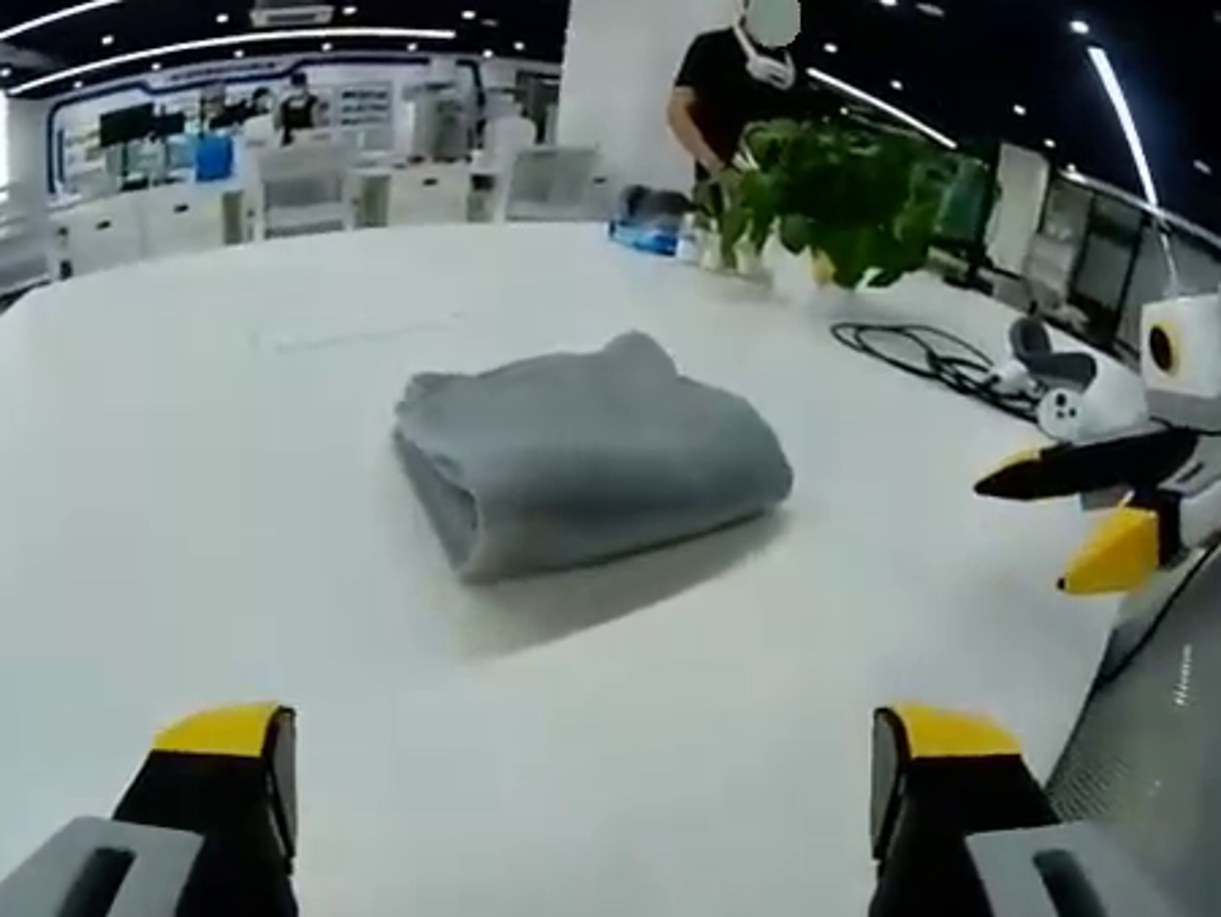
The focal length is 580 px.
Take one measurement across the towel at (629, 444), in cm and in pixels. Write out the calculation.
True span ≈ 20.1 cm
Opposite edges: (412, 487), (764, 418)
Span in pixels = √((764 - 412)² + (487 - 418)²) = 359 px
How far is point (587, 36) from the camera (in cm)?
312.1
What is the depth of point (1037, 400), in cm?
58.4
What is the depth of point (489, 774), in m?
0.174
